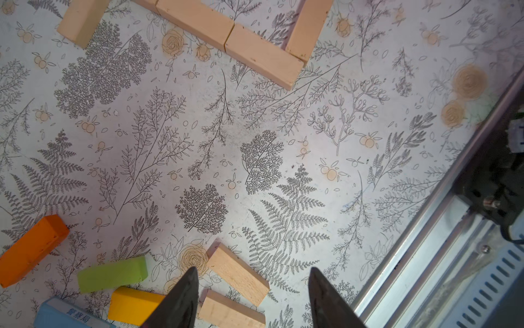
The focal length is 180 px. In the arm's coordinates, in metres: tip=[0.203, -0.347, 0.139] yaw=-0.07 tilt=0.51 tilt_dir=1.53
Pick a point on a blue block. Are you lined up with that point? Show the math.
Blue block: pixel (59, 315)
Where the gripper would land: (256, 219)
Error right in the picture ≈ -0.230 m
Error up in the picture ≈ -0.100 m
Picture right, in the arm's axes = (cos(yaw), sin(yaw)) = (cos(-0.07), sin(-0.07)) = (0.998, -0.070)
Picture up, in the arm's axes = (-sin(yaw), cos(yaw)) = (0.070, 0.998)
Move = error right · picture right + error up · picture up = -0.230 · (0.998, -0.070) + (-0.100) · (0.070, 0.998) = (-0.237, -0.084) m
Target = tip + move = (0.203, -0.347) + (-0.237, -0.084) = (-0.034, -0.431) m
Length of the move = √((-0.237)² + (-0.084)²) = 0.251 m
Lined up (within 0.02 m)? 0.251 ≥ 0.02, so no
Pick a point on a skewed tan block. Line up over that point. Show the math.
Skewed tan block: pixel (224, 262)
Where the gripper would land: (256, 219)
Error right in the picture ≈ -0.036 m
Error up in the picture ≈ -0.043 m
Picture right, in the arm's axes = (cos(yaw), sin(yaw)) = (cos(-0.07), sin(-0.07)) = (0.998, -0.070)
Picture up, in the arm's axes = (-sin(yaw), cos(yaw)) = (0.070, 0.998)
Move = error right · picture right + error up · picture up = -0.036 · (0.998, -0.070) + (-0.043) · (0.070, 0.998) = (-0.039, -0.040) m
Target = tip + move = (0.203, -0.347) + (-0.039, -0.040) = (0.164, -0.387) m
Length of the move = √((-0.039)² + (-0.040)²) = 0.056 m
Lined up to begin with (within 0.02 m)? 0.056 ≥ 0.02, so no
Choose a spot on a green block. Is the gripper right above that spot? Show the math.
Green block: pixel (119, 274)
Where the gripper would land: (256, 219)
Error right in the picture ≈ -0.160 m
Error up in the picture ≈ -0.056 m
Picture right, in the arm's axes = (cos(yaw), sin(yaw)) = (cos(-0.07), sin(-0.07)) = (0.998, -0.070)
Picture up, in the arm's axes = (-sin(yaw), cos(yaw)) = (0.070, 0.998)
Move = error right · picture right + error up · picture up = -0.160 · (0.998, -0.070) + (-0.056) · (0.070, 0.998) = (-0.164, -0.045) m
Target = tip + move = (0.203, -0.347) + (-0.164, -0.045) = (0.039, -0.392) m
Length of the move = √((-0.164)² + (-0.045)²) = 0.170 m
Lined up (within 0.02 m)? 0.170 ≥ 0.02, so no
